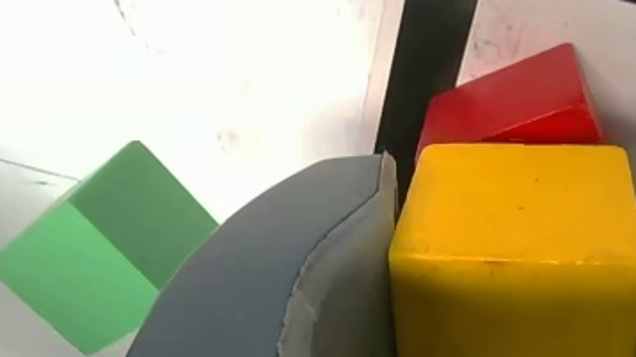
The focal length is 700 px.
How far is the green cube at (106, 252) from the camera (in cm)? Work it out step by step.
True size ≈ 5.5 cm
Edge pixels: (40, 315), (180, 183)
Size in pixels = √((180 - 40)² + (315 - 183)²) = 192 px
Distance = focal length · true size / size in pixels = 700 · 5.5 / 192 = 20.1 cm
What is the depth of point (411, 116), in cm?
19.5
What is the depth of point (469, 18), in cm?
17.8
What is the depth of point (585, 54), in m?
0.179
